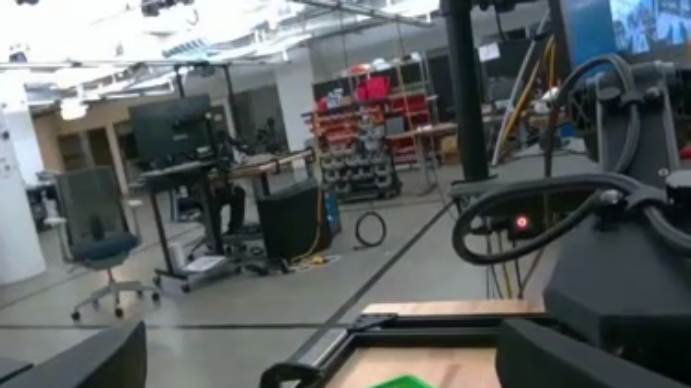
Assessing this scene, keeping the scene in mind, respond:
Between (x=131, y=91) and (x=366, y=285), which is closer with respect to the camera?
(x=366, y=285)

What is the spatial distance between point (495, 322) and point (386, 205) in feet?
16.969

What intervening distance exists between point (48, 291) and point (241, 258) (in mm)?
1795

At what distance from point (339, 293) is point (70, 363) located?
3.928 metres

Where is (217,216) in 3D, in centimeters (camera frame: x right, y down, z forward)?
(-109.0, 18.9, 494.3)

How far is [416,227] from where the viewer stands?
5237 millimetres

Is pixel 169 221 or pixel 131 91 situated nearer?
pixel 169 221

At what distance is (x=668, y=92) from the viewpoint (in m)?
0.411

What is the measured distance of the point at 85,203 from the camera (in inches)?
166.59

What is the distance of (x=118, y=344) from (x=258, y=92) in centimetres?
586.0

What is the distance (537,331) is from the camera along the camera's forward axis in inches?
4.01

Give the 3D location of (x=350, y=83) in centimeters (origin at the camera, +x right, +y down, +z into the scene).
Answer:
(1.7, -101.8, 568.8)

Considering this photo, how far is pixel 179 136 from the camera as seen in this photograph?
4533 millimetres

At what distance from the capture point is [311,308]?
12.337ft

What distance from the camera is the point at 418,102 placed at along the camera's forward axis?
18.742 ft

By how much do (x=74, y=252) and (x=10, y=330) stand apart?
78.7cm

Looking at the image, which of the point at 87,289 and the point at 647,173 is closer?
the point at 647,173

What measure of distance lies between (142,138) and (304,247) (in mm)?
1561

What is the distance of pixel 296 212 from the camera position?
4874 millimetres

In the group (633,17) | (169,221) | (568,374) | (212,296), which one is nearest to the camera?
(568,374)

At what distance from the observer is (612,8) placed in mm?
1046

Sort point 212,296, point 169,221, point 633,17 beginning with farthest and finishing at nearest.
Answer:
point 169,221
point 212,296
point 633,17

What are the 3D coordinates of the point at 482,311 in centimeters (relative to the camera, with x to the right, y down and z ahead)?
(19.0, 16.8, 86.1)
